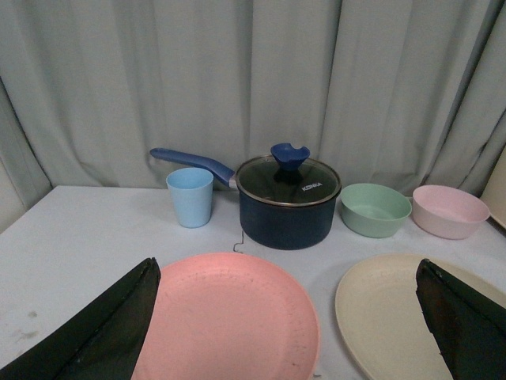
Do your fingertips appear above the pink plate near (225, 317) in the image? Yes.
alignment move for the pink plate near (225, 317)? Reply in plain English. Relative to where the gripper currently aims, the pink plate near (225, 317) lies 4.2 cm to the left and 25.3 cm down.
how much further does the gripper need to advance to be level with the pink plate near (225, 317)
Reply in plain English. The axial distance from the jaws to the pink plate near (225, 317) is 18.1 cm.
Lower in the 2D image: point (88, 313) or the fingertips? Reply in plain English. Point (88, 313) is lower in the 2D image.
